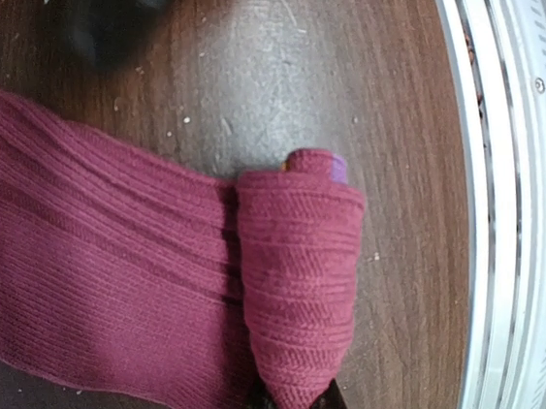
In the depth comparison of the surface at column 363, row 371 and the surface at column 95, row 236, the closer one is the surface at column 95, row 236.
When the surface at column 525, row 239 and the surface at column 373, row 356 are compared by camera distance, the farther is the surface at column 525, row 239.
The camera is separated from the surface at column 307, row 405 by 67 mm.
